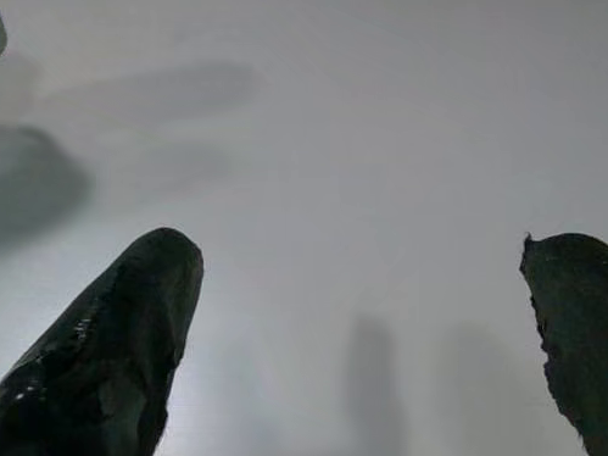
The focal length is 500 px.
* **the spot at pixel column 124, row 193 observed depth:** 9.9 in
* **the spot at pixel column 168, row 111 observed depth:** 12.1 in
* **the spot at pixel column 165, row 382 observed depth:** 3.2 in
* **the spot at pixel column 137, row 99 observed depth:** 12.4 in
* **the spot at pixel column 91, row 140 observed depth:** 11.1 in
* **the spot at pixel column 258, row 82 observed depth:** 13.2 in
